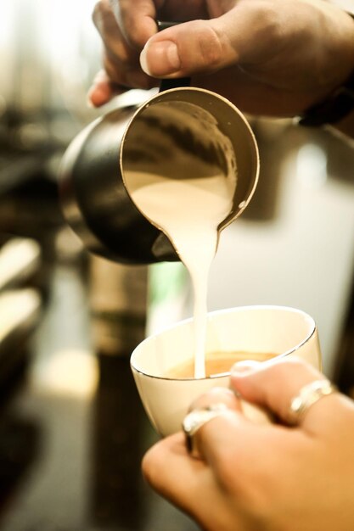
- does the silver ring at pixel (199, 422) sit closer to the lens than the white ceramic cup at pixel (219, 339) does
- Yes.
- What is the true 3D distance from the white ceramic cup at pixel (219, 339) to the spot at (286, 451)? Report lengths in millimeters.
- 127 mm.
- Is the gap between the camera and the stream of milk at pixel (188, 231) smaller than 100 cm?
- Yes.
